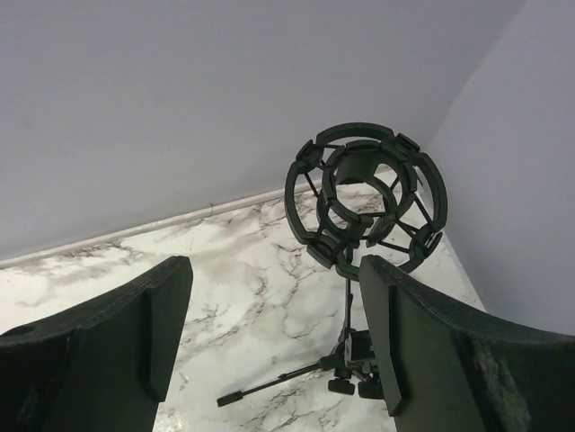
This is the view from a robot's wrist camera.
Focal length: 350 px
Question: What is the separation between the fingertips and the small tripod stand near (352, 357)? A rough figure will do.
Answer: 6 cm

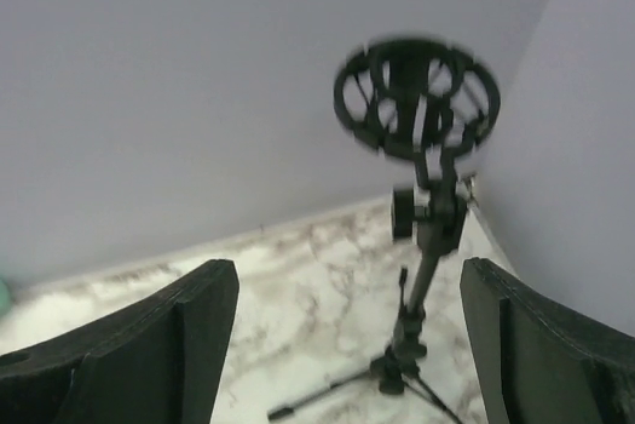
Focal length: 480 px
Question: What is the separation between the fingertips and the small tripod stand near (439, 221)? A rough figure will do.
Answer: 9 cm

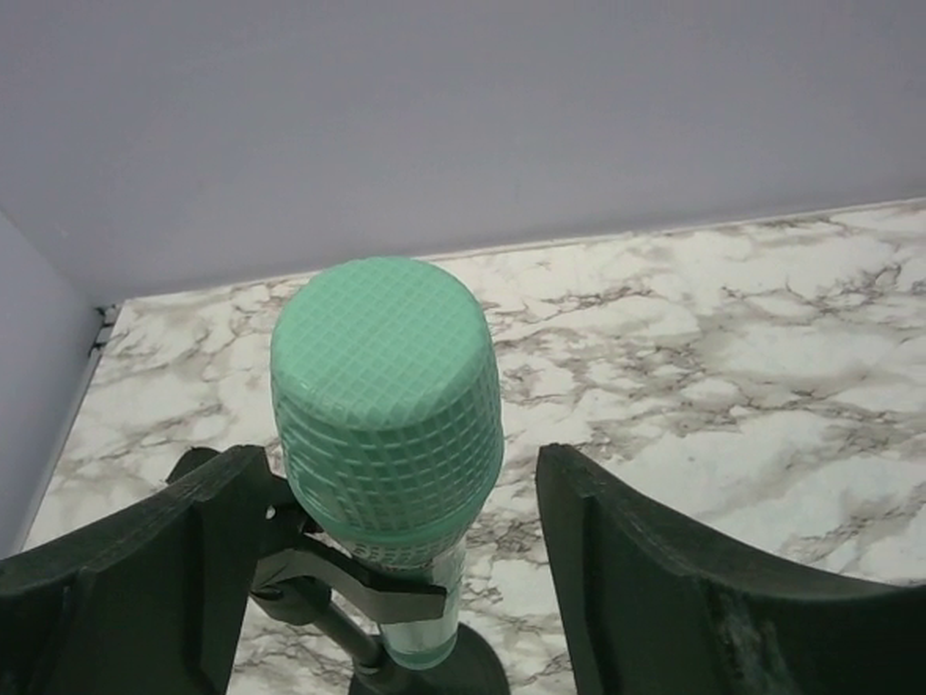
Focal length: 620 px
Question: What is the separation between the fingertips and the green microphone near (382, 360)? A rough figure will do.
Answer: 6 cm

